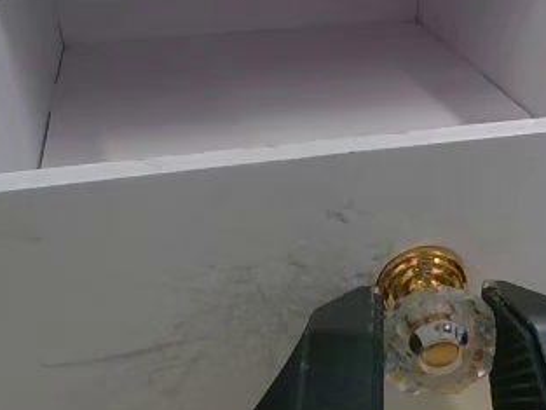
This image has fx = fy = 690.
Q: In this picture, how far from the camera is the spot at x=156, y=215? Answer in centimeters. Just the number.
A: 9.2
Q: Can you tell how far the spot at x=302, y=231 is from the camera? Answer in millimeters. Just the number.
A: 96
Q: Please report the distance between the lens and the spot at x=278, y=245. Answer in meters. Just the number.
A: 0.097
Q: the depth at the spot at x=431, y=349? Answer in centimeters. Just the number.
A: 8.9
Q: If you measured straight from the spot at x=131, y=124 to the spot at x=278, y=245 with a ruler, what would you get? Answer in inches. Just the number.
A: 4.3
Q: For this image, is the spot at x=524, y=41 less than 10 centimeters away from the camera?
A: No.
